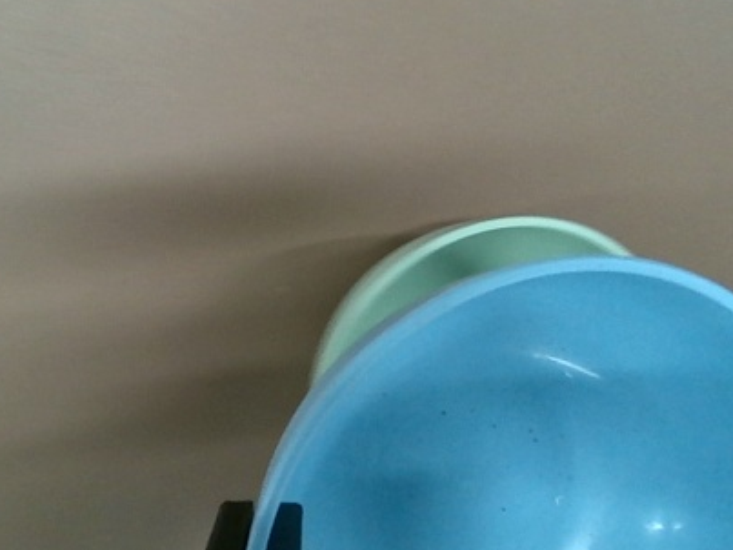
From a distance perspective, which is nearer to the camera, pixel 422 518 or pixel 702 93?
pixel 422 518

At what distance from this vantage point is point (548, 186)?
0.973ft

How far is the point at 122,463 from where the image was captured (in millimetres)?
275

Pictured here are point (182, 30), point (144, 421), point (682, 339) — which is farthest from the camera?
point (144, 421)

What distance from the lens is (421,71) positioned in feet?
0.887

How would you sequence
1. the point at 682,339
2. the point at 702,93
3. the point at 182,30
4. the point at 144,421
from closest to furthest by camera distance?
the point at 682,339
the point at 182,30
the point at 144,421
the point at 702,93

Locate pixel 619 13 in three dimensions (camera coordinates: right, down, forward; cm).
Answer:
(9.9, -10.3, 28.6)

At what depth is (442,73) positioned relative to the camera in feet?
0.895

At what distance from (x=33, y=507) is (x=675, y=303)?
0.243 metres

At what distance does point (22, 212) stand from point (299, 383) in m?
0.125

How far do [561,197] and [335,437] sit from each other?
17.0 centimetres

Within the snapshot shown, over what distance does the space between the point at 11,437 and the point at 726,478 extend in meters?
0.239

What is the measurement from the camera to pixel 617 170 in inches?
11.94

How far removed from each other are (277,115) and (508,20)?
0.096m

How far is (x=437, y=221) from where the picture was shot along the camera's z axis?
0.940 feet

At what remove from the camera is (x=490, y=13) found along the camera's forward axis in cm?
27.2

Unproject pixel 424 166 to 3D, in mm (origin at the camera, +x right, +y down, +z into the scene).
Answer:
(22, -42, 280)

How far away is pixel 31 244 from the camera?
0.245m

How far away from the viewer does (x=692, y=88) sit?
0.995 ft

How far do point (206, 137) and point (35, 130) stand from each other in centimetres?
6.0

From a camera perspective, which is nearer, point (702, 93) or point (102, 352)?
point (102, 352)

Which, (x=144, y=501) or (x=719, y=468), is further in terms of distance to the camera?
(x=144, y=501)

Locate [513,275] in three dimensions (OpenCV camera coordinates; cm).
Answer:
(3.1, 0.0, 15.5)
